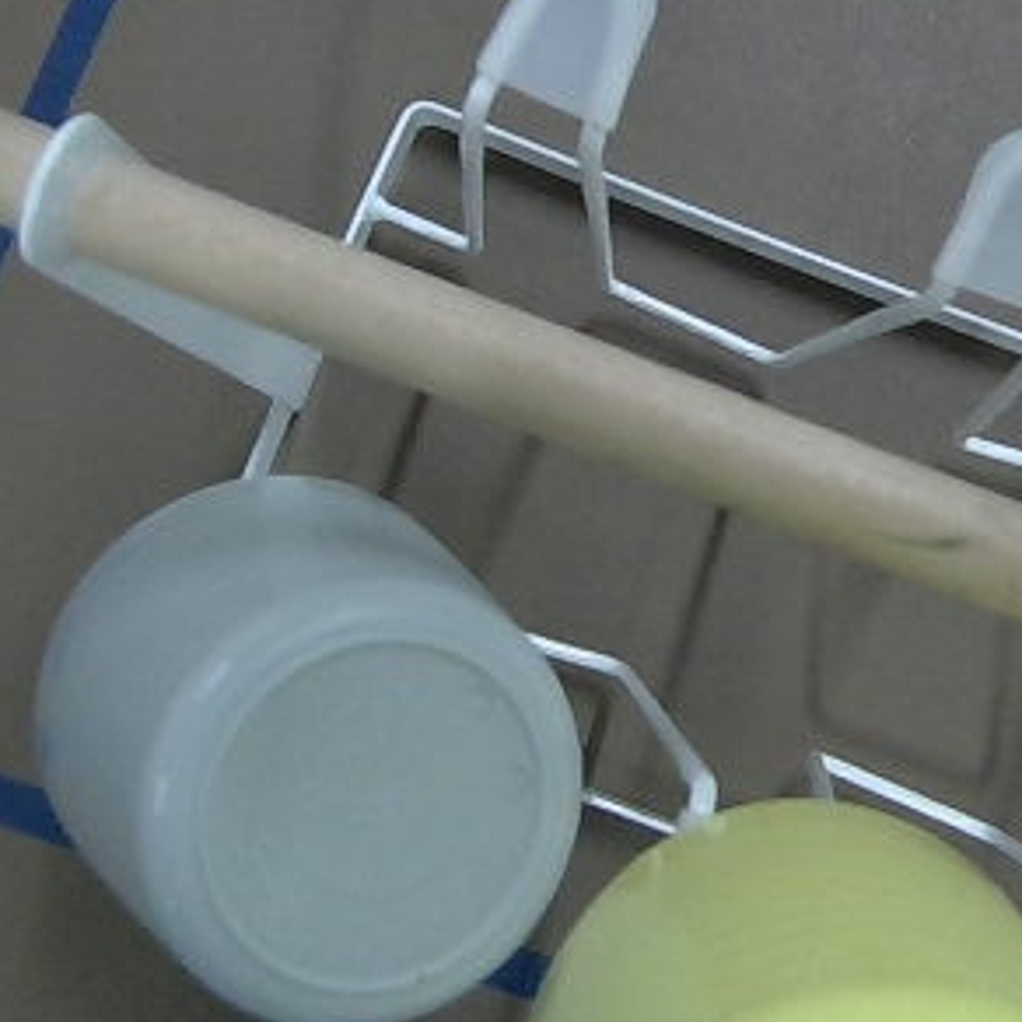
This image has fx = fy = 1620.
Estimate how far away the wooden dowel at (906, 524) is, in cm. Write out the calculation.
Physical span ≈ 1.3 cm
Edge pixels: (890, 568), (927, 470)
Apparent span = √((927 − 890)² + (568 − 470)²) = 105 px
Depth = focal length × physical span ÷ apparent span = 1620 × 1.3 ÷ 105 = 20.1 cm
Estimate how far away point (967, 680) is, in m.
0.36
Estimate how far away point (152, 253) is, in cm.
19.8
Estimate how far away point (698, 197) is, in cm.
37.9
